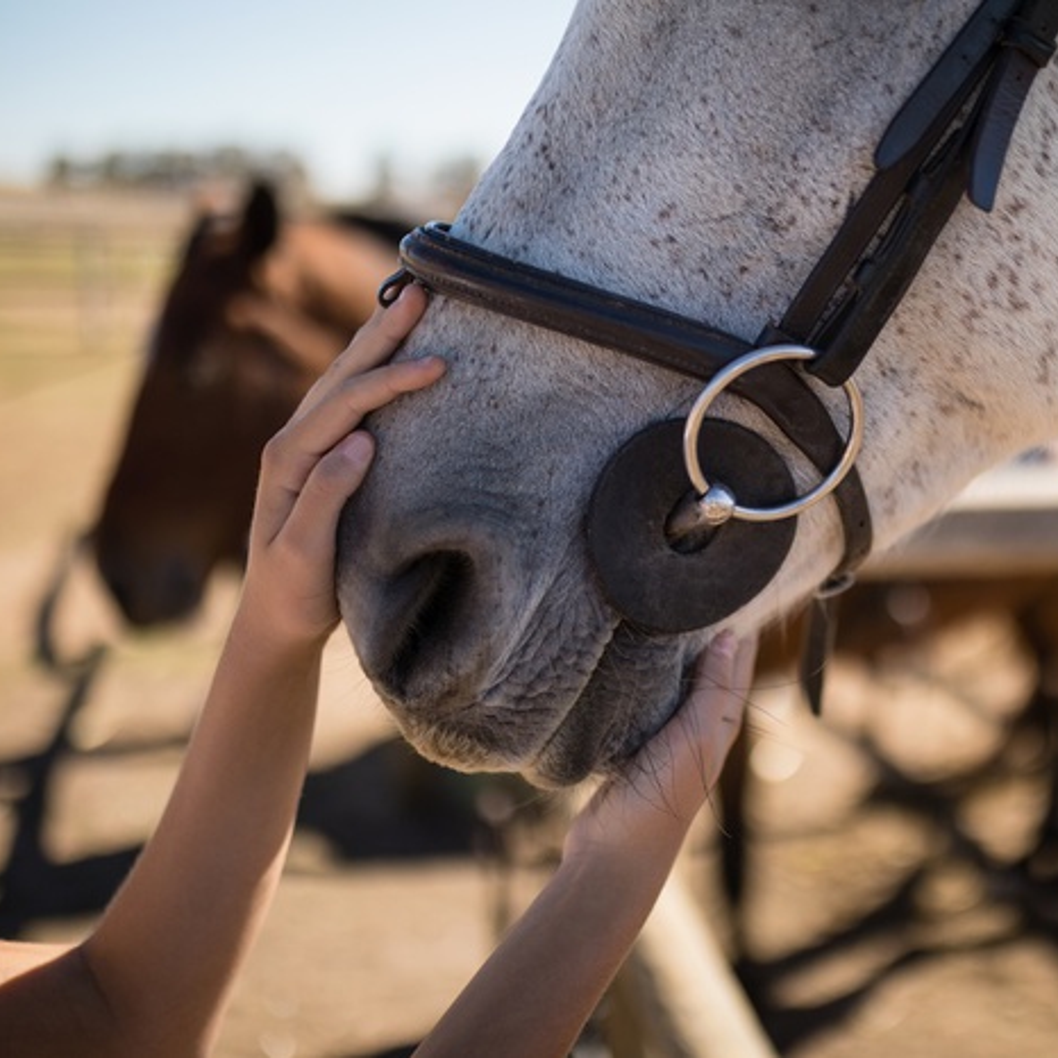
Tell me the width of the metal bit ring seen at (x=725, y=384) in the real world. Answer in metres. No need to be exact. Tell me briefly.
0.08 metres, roughly.
